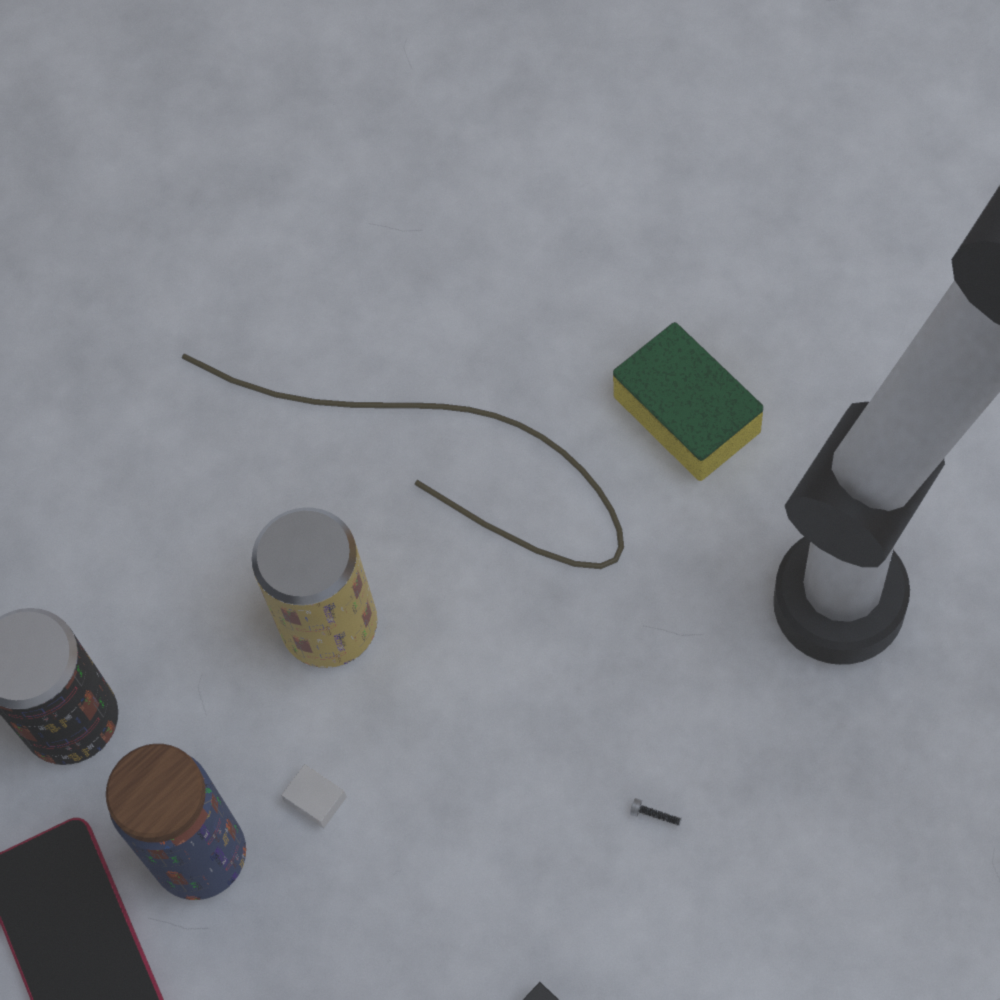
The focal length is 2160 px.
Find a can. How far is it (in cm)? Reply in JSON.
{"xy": [315, 587], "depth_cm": 133.2}
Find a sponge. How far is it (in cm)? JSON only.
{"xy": [687, 401], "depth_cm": 146.2}
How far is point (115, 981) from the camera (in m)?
1.353
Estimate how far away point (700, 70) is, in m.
1.620
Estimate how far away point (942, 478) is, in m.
1.469
